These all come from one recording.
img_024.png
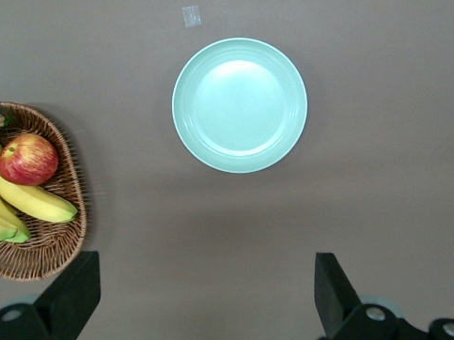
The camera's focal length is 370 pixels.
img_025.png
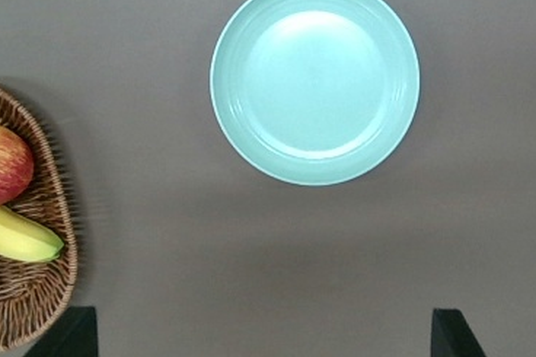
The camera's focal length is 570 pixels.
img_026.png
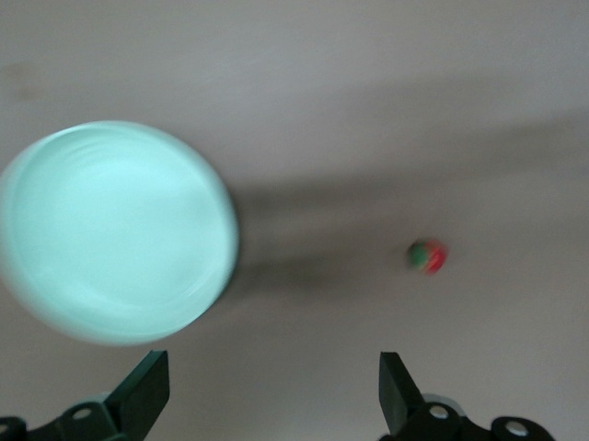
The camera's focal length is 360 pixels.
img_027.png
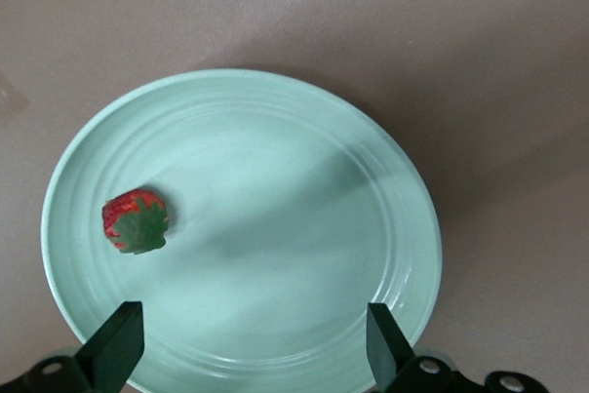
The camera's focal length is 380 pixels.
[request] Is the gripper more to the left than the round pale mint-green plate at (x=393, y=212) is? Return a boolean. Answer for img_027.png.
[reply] true
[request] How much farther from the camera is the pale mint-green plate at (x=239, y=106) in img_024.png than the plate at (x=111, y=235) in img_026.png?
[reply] 8.7 inches
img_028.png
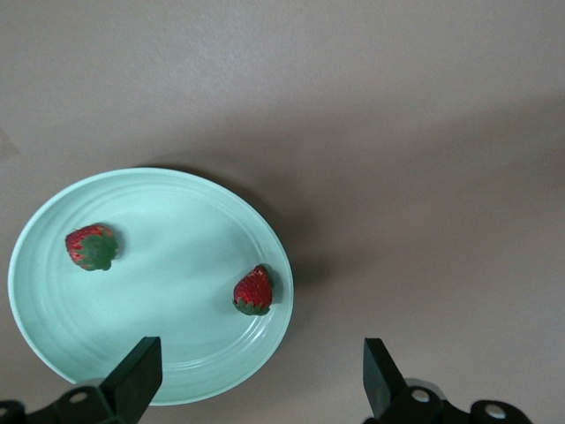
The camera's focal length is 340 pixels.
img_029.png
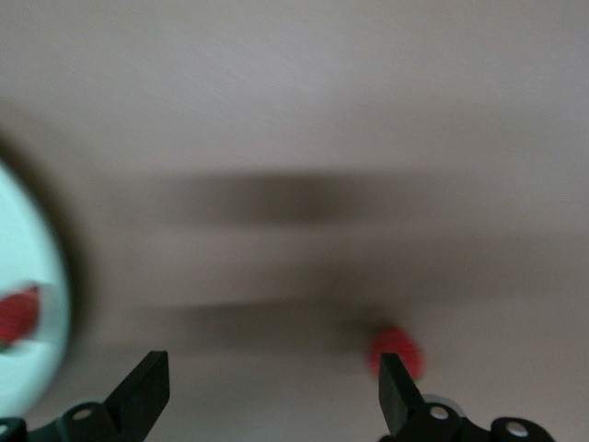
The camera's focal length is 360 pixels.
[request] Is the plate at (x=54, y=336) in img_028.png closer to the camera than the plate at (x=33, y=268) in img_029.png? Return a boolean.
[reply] false
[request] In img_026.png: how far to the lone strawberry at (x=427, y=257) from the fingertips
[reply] 9.4 inches
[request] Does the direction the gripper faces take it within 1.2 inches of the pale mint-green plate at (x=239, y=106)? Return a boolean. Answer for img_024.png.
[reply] false
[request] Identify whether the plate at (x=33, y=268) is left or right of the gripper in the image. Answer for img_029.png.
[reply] left
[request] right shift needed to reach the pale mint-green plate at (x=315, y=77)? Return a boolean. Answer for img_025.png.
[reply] true
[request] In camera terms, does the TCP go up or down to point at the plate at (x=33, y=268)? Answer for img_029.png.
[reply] up
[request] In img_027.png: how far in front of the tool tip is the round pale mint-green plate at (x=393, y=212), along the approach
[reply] 1.0 inches
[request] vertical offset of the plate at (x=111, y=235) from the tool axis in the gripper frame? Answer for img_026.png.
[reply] up by 1.4 inches
